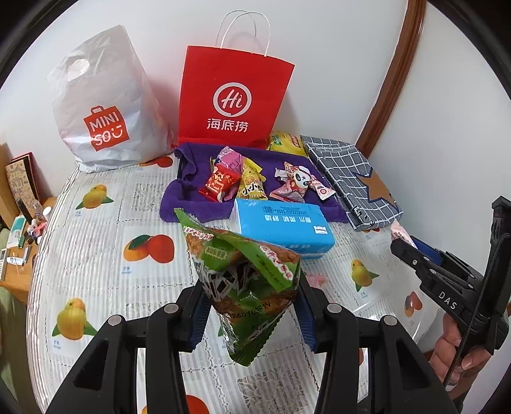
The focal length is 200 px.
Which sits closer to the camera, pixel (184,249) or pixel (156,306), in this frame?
pixel (156,306)

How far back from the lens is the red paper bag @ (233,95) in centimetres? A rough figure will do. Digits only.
36

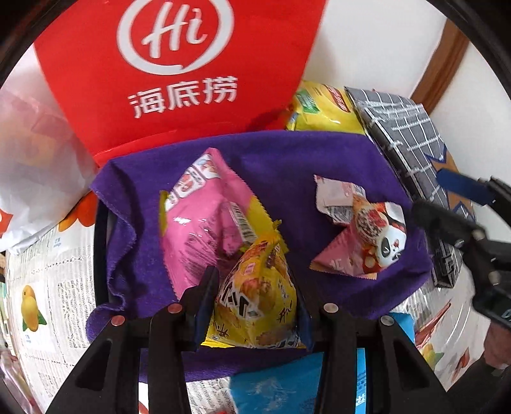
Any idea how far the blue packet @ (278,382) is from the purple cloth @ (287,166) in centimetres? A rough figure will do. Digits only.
20

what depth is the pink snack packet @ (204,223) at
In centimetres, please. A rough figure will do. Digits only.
12

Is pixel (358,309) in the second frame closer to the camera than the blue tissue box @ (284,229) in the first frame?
Yep.

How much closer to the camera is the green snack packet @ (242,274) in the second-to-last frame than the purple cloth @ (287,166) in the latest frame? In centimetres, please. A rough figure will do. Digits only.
13

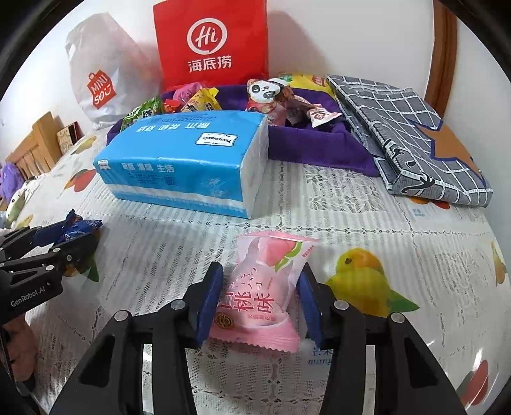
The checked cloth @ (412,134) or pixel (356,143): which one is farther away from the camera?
checked cloth @ (412,134)

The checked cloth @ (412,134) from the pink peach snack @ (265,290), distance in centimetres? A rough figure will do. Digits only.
34

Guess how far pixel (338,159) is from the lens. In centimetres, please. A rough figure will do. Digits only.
19

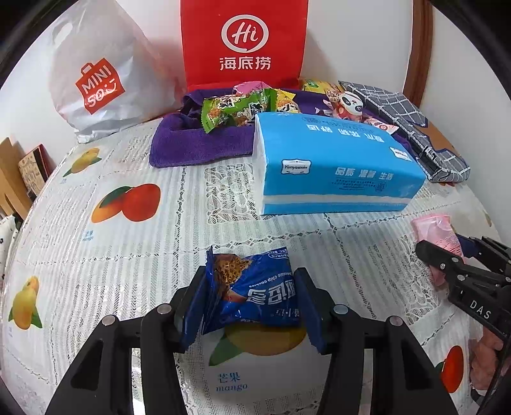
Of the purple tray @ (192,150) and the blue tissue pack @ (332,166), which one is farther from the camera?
purple tray

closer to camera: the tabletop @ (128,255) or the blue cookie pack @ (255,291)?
blue cookie pack

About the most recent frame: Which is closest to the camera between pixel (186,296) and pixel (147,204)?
pixel (186,296)

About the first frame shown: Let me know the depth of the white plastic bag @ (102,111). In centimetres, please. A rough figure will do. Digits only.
25

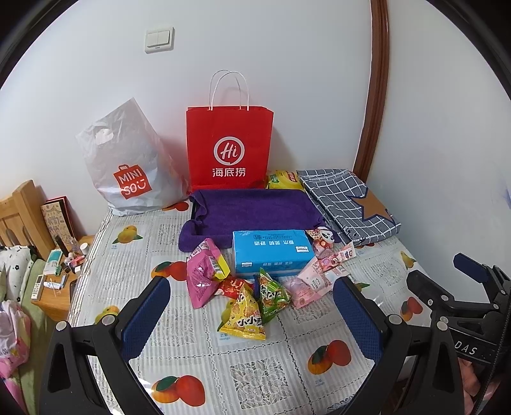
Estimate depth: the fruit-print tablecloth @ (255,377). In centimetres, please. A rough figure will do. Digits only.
22

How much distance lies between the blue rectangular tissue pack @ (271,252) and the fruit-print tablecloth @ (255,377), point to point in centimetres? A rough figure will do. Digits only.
22

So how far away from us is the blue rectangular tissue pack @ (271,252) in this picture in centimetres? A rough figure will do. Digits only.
36

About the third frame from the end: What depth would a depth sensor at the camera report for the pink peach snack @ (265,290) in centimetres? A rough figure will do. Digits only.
9

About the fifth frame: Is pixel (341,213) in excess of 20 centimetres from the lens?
Yep.

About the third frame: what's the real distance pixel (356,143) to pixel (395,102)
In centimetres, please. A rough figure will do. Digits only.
26

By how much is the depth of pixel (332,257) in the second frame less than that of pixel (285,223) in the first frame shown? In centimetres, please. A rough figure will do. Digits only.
12

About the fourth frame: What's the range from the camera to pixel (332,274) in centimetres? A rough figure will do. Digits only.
13

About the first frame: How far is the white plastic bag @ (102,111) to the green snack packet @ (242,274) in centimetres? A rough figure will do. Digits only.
40

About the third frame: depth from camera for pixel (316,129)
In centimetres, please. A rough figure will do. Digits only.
21

